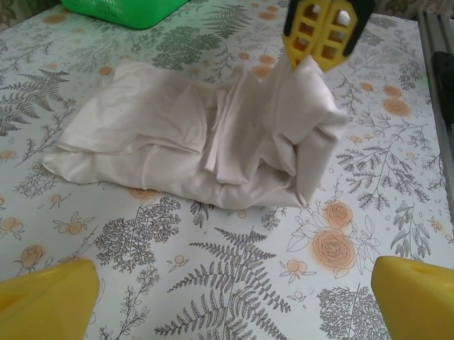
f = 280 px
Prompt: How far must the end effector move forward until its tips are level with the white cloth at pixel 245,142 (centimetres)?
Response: 19.0

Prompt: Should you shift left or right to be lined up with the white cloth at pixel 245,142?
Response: right

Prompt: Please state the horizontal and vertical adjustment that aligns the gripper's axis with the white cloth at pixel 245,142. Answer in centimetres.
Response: 1.3 to the right, then 2.2 down

